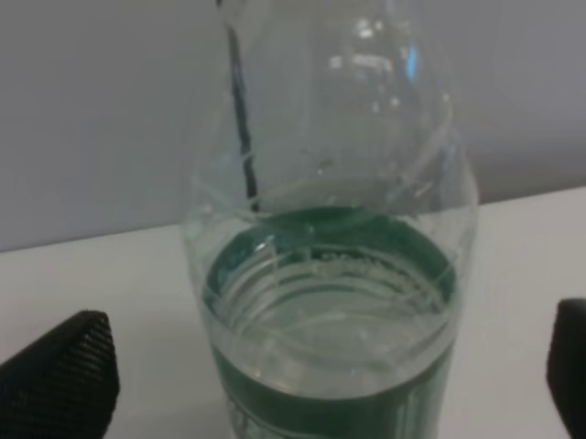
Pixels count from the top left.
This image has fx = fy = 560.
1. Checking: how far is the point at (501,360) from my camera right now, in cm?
23.7 cm.
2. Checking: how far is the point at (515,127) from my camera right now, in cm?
32.3 cm.
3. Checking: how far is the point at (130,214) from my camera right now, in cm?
32.0 cm.
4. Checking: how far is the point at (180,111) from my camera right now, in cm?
28.7 cm.
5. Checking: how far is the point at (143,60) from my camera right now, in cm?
26.4 cm.
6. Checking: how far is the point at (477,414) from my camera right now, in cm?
21.8 cm.
